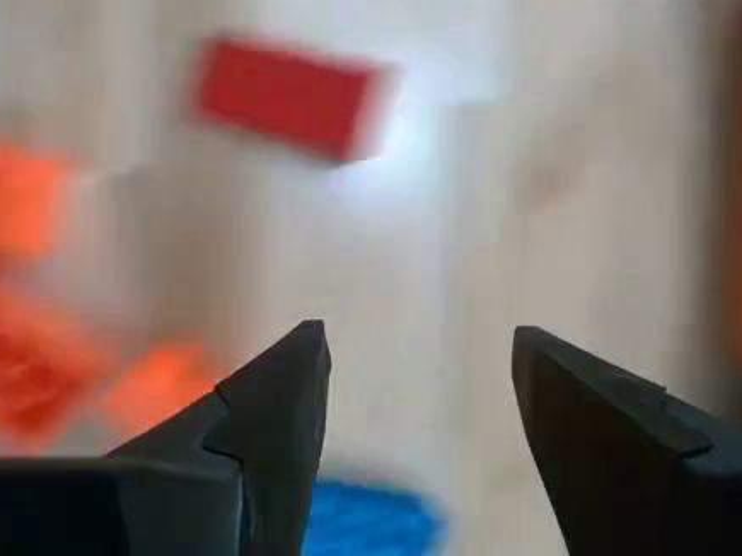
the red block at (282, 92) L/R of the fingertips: left
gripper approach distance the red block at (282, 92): 93 mm
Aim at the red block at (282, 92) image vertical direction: up
